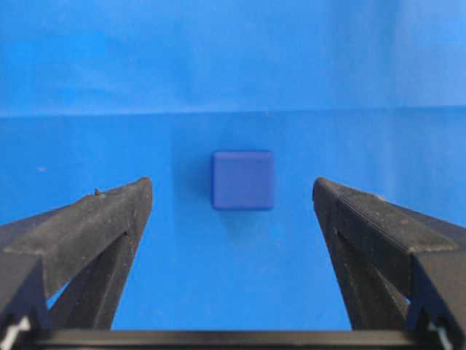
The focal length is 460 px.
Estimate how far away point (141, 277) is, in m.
0.340
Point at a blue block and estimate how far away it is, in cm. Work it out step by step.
Position in the image: (243, 180)
Opposite edges: (211, 180), (274, 180)
Size in pixels = 274 - 211 = 63 px
Actual size ≈ 4.0 cm
Distance = focal length × actual size / size in pixels = 460 × 4.0 / 63 = 29.2 cm
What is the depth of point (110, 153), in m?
0.337
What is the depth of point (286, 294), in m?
0.340
